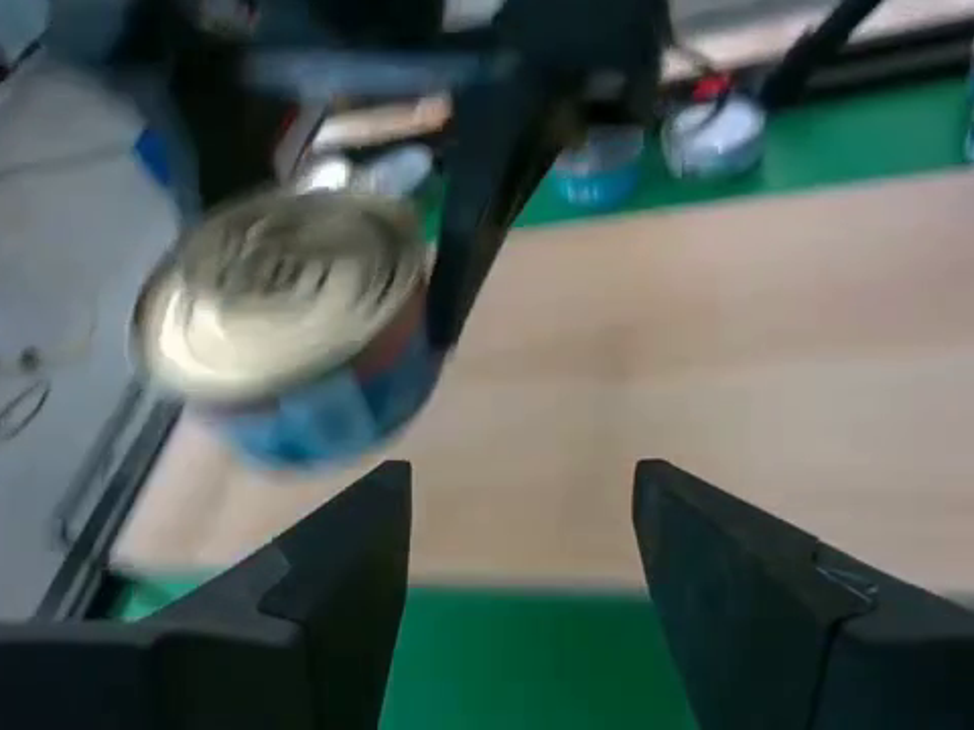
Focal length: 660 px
When the gold lid is dragged toward the photo's centre, which side of it leads, right or left? Return JSON.
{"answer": "right"}
Which way should the gold lid be pushed to move it toward the middle of the photo, left or right? Return JSON.
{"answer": "right"}
